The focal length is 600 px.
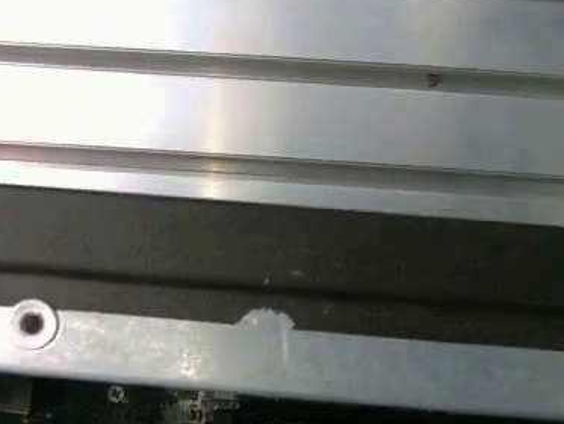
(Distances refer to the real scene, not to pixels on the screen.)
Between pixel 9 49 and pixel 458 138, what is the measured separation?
186mm

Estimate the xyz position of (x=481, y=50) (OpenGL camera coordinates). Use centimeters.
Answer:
(8.0, 6.5, -23.6)

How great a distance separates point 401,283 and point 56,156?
22.3cm

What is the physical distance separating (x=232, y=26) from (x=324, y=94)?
4.7 cm

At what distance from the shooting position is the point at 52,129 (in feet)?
0.832

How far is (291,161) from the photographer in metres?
0.242

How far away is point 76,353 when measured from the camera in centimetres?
6.2

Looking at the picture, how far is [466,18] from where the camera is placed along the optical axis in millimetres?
238

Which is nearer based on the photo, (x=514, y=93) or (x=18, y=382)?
(x=18, y=382)

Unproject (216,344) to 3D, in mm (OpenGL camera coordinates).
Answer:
(-6, -13, -60)

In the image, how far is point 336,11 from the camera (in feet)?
0.805

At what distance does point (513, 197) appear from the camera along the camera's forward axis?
0.229 metres

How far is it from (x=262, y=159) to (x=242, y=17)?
0.193 feet

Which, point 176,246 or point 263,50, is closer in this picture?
point 176,246

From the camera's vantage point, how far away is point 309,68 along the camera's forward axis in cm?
24.6

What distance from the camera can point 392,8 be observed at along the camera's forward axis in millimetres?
243

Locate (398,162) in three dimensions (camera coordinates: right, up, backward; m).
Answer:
(0.046, 0.019, -0.235)

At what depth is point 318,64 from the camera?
246 millimetres

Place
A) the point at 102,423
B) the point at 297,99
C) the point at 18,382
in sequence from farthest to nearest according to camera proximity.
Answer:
the point at 297,99 > the point at 102,423 > the point at 18,382

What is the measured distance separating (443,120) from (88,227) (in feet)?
0.642

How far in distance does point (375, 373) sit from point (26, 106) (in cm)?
23.5

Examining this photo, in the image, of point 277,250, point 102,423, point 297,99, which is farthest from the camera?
point 297,99

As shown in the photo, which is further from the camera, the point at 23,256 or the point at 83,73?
the point at 83,73
